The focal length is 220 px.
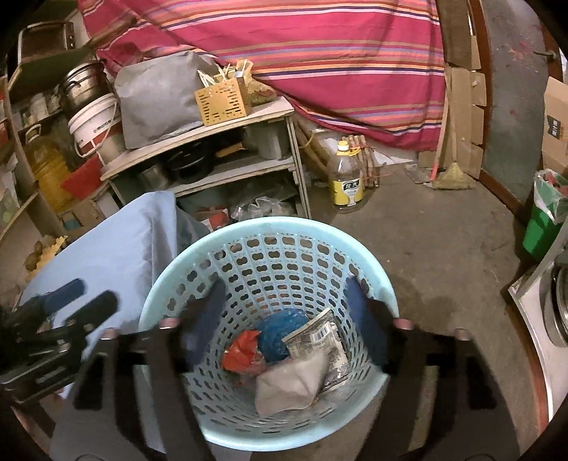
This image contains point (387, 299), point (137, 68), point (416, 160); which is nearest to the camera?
point (387, 299)

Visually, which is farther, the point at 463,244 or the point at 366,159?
the point at 366,159

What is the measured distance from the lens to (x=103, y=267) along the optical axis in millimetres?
302

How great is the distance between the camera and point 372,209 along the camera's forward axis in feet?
3.35

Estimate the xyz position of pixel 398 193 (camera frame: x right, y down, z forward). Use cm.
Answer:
(63.0, -18.0, 107.5)

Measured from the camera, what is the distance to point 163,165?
2.616ft

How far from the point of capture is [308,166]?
1.05 meters

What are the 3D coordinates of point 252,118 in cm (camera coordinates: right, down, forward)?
(-9.1, -32.0, 59.2)

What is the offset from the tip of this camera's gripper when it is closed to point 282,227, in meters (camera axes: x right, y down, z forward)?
(-0.003, -0.035, 0.142)

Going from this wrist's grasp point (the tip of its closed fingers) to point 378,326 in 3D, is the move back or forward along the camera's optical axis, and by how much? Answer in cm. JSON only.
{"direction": "back", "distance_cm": 5.2}

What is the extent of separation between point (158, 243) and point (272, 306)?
0.23m

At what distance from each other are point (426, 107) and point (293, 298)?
4.184ft

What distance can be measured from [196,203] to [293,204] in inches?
18.10

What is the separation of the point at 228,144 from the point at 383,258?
764mm

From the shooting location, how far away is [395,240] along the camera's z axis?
851 millimetres

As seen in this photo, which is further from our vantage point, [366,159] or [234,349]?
[366,159]

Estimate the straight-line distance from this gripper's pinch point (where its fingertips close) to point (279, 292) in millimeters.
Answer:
230

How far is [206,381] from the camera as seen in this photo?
0.701ft

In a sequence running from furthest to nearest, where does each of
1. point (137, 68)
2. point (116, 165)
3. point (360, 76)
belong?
point (360, 76), point (116, 165), point (137, 68)

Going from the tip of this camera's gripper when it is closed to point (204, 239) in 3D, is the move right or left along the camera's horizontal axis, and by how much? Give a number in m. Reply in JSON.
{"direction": "left", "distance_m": 0.101}

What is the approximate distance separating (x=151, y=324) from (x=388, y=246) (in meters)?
0.87

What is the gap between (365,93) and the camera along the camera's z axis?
869 mm

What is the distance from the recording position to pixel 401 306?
0.64 m

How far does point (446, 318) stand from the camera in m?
0.54

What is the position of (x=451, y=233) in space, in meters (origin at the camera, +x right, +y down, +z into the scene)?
(0.772, 0.032, 0.794)

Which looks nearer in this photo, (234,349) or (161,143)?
(234,349)

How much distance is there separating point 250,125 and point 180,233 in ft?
1.75
